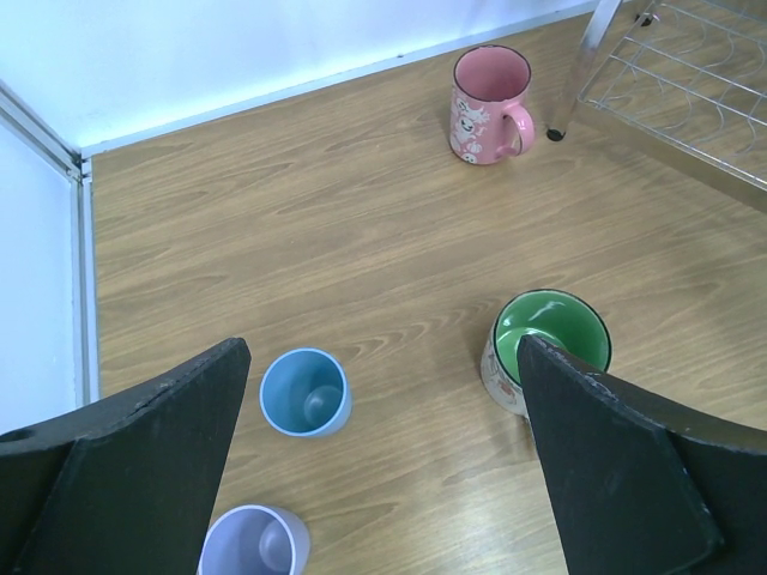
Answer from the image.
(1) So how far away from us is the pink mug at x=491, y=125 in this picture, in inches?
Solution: 21.0 in
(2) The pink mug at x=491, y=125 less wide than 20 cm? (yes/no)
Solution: yes
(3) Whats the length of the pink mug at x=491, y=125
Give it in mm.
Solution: 134 mm
